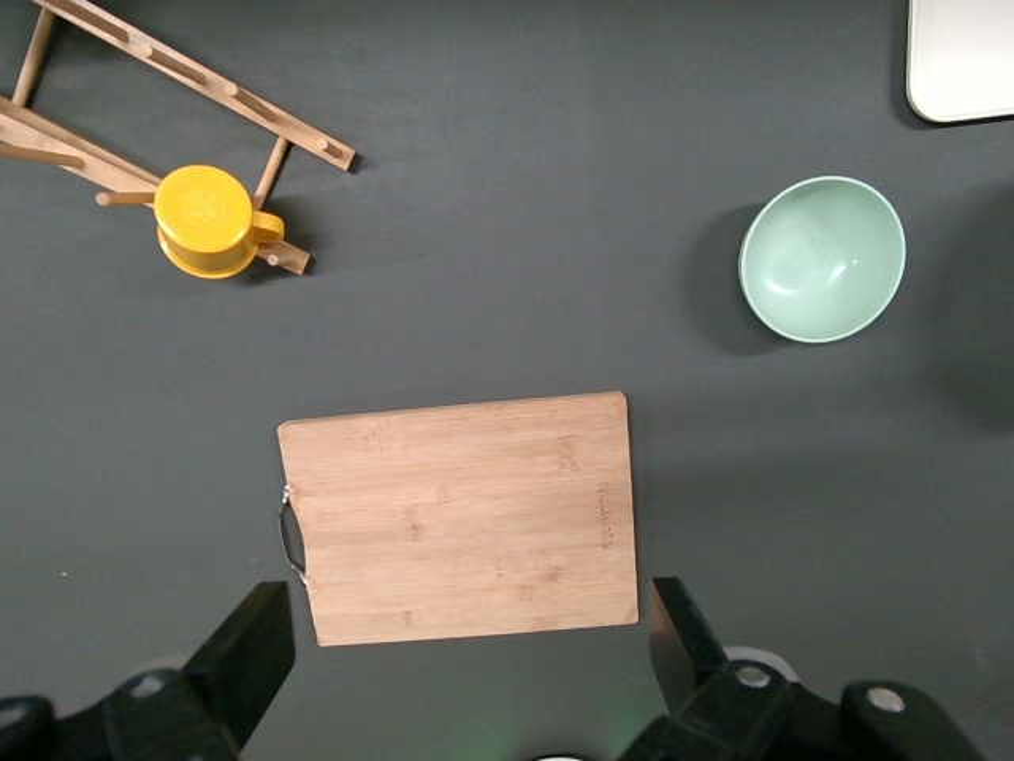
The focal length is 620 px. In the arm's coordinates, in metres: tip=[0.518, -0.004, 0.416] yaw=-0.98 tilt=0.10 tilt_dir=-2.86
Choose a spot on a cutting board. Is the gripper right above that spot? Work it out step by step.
Cutting board: at (469, 519)
Going straight down, the gripper lands at: (514, 371)
Offset right in the image ≈ -0.046 m
Offset up in the image ≈ -0.144 m
Image right, in the arm's axes = (cos(yaw), sin(yaw)) = (cos(-0.98), sin(-0.98)) = (0.557, -0.830)
Image up, in the arm's axes = (-sin(yaw), cos(yaw)) = (0.830, 0.557)
Move = offset right · image right + offset up · image up = -0.046 · (0.557, -0.830) + (-0.144) · (0.830, 0.557) = (-0.145, -0.042) m
Target = tip + move = (0.518, -0.004) + (-0.145, -0.042) = (0.373, -0.046) m
Length of the move = √((-0.145)² + (-0.042)²) = 0.151 m
Lined up (within 0.02 m)? 0.151 ≥ 0.02, so no
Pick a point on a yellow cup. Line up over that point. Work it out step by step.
Yellow cup: at (213, 233)
Going straight down, the gripper lands at: (514, 371)
Offset right in the image ≈ -0.221 m
Offset up in the image ≈ 0.125 m
Image right, in the arm's axes = (cos(yaw), sin(yaw)) = (cos(-0.98), sin(-0.98)) = (0.557, -0.830)
Image up, in the arm's axes = (-sin(yaw), cos(yaw)) = (0.830, 0.557)
Move = offset right · image right + offset up · image up = -0.221 · (0.557, -0.830) + 0.125 · (0.830, 0.557) = (-0.019, 0.253) m
Target = tip + move = (0.518, -0.004) + (-0.019, 0.253) = (0.499, 0.249) m
Length of the move = √((-0.019)² + 0.253²) = 0.254 m
Already lined up (within 0.02 m)? 0.254 ≥ 0.02, so no
